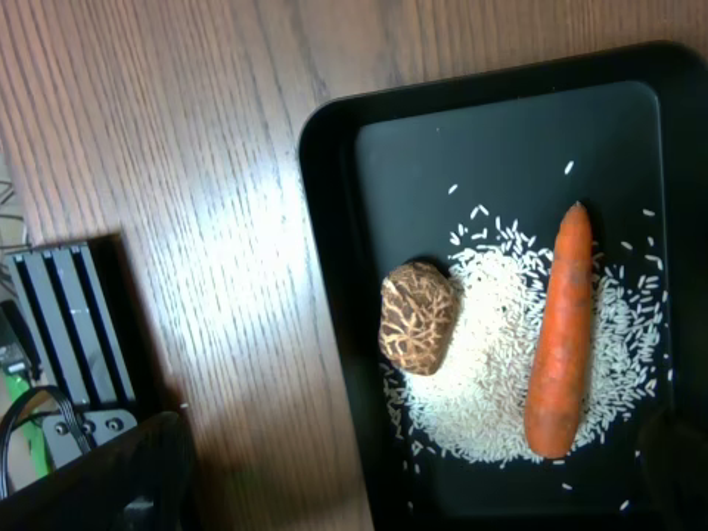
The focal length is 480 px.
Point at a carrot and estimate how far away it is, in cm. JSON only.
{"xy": [558, 373], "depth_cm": 25.1}
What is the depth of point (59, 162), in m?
0.290
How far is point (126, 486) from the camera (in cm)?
7.4
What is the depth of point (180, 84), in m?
0.268
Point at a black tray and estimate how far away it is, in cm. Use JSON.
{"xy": [611, 111], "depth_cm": 23.9}
